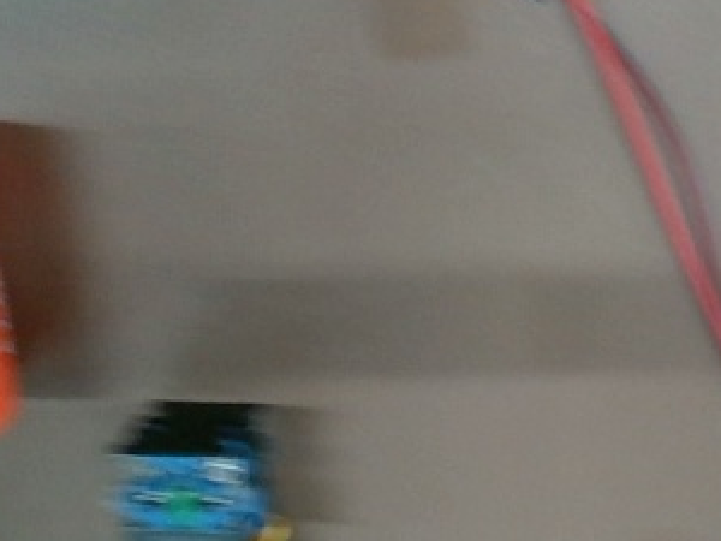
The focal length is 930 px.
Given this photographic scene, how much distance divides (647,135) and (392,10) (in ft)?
0.239

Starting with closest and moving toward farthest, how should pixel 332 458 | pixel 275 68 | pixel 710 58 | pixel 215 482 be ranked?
pixel 710 58, pixel 275 68, pixel 215 482, pixel 332 458

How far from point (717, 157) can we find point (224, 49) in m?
0.131

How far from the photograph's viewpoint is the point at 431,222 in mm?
254

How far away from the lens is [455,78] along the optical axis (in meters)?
0.237

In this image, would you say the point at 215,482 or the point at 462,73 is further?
the point at 215,482

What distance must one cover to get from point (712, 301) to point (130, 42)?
16.9 cm

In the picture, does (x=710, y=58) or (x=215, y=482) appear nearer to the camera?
(x=710, y=58)

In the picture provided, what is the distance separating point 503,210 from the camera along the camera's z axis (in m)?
0.249

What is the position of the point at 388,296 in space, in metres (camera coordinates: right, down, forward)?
(0.008, 0.007, 0.265)

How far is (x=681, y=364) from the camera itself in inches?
10.10

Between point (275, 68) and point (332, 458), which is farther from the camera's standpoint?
point (332, 458)

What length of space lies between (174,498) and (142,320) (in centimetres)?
5.1

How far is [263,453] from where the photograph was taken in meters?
0.286

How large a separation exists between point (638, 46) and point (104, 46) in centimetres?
13.7

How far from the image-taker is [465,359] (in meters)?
0.268

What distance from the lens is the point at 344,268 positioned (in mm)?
264

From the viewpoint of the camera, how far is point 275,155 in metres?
0.254

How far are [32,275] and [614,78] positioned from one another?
0.172 meters

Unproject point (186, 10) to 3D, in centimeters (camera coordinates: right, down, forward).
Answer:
(-4.3, -6.6, 24.3)

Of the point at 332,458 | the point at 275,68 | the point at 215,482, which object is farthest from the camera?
the point at 332,458

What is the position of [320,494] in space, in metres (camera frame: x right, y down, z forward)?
(-0.011, 0.068, 0.295)

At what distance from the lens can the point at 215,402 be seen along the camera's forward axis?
0.289 meters
